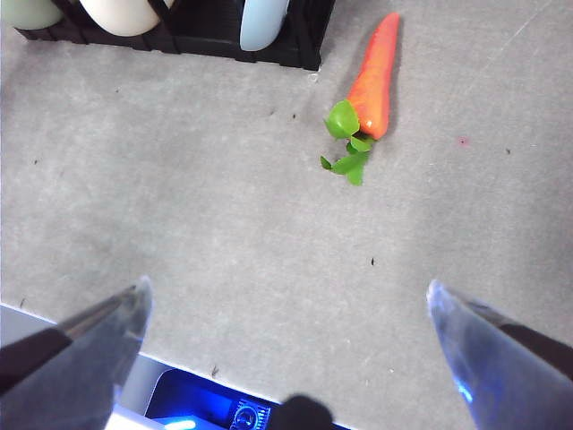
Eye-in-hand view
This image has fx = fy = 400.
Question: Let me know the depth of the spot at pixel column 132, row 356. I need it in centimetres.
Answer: 8.4 cm

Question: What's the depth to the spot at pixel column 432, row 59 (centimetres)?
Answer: 38.8 cm

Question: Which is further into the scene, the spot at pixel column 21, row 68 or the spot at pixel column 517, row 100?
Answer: the spot at pixel column 21, row 68

